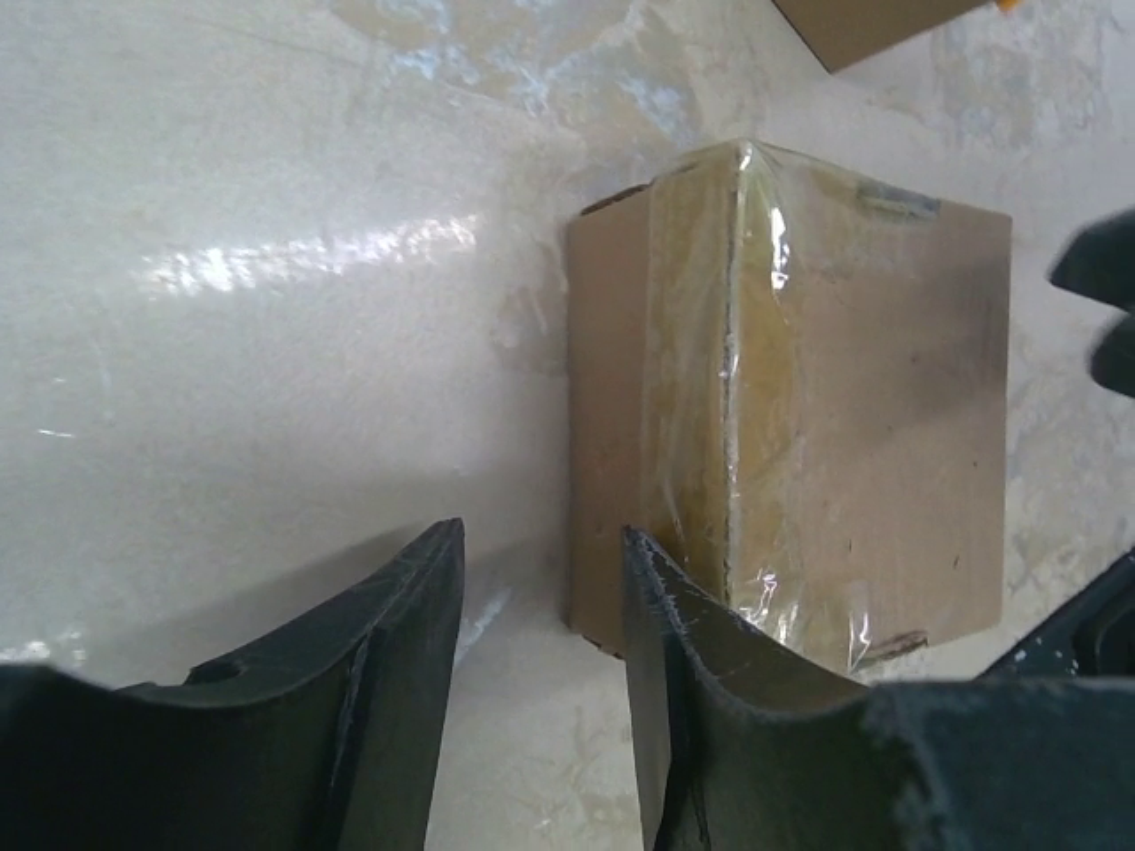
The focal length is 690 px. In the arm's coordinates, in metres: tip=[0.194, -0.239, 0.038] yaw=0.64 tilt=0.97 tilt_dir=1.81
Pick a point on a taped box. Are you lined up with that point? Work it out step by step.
Taped box: at (834, 408)
Going straight down, the gripper lands at: (488, 530)
Error right in the picture ≈ 0.056 m
Error up in the picture ≈ 0.030 m
Picture right, in the arm's axes = (cos(yaw), sin(yaw)) = (cos(0.64), sin(0.64)) = (0.802, 0.597)
Picture up, in the arm's axes = (-sin(yaw), cos(yaw)) = (-0.597, 0.802)
Move = error right · picture right + error up · picture up = 0.056 · (0.802, 0.597) + 0.030 · (-0.597, 0.802) = (0.027, 0.057) m
Goal = tip + move = (0.194, -0.239) + (0.027, 0.057) = (0.221, -0.182) m
Length of the move = √(0.027² + 0.057²) = 0.063 m
Lined up (within 0.02 m)? 0.063 ≥ 0.02, so no
